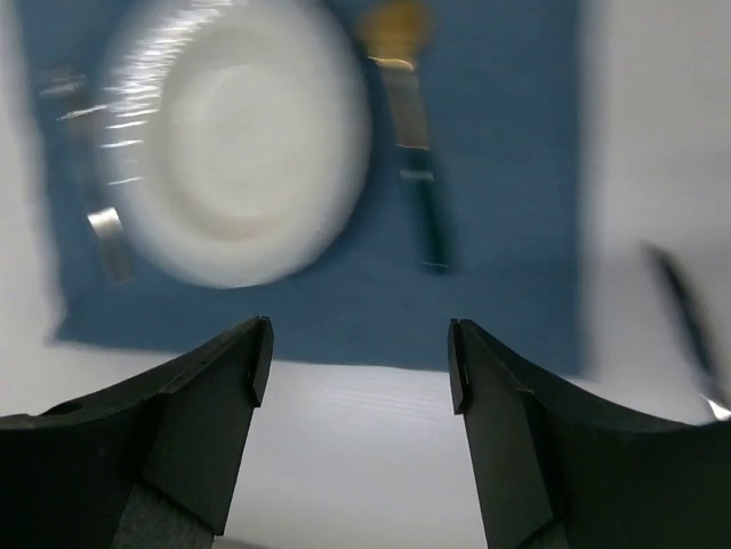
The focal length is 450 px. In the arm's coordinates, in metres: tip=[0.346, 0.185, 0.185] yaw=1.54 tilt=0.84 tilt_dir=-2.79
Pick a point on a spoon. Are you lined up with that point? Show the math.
Spoon: at (394, 31)
Where the gripper would land if it went straight down: (462, 275)
Gap right in the image ≈ -0.045 m
Gap up in the image ≈ 0.159 m
Image right, in the arm's axes = (cos(yaw), sin(yaw)) = (cos(1.54), sin(1.54)) = (0.031, 1.000)
Image up, in the arm's axes = (-sin(yaw), cos(yaw)) = (-1.000, 0.031)
Move = gap right × image right + gap up × image up = -0.045 × (0.031, 1.000) + 0.159 × (-1.000, 0.031) = (-0.160, -0.040) m
Target = tip + move = (0.346, 0.185) + (-0.160, -0.040) = (0.186, 0.145) m
Distance to move = √((-0.160)² + (-0.040)²) = 0.165 m
Lined up (within 0.02 m)? 0.165 ≥ 0.02, so no
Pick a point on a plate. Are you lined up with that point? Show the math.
Plate: at (234, 140)
Where the gripper would land if it went straight down: (462, 275)
Gap right in the image ≈ -0.173 m
Gap up in the image ≈ 0.098 m
Image right, in the arm's axes = (cos(yaw), sin(yaw)) = (cos(1.54), sin(1.54)) = (0.031, 1.000)
Image up, in the arm's axes = (-sin(yaw), cos(yaw)) = (-1.000, 0.031)
Move = gap right × image right + gap up × image up = -0.173 × (0.031, 1.000) + 0.098 × (-1.000, 0.031) = (-0.103, -0.170) m
Target = tip + move = (0.346, 0.185) + (-0.103, -0.170) = (0.243, 0.015) m
Distance to move = √((-0.103)² + (-0.170)²) = 0.199 m
Lined up (within 0.02 m)? 0.199 ≥ 0.02, so no
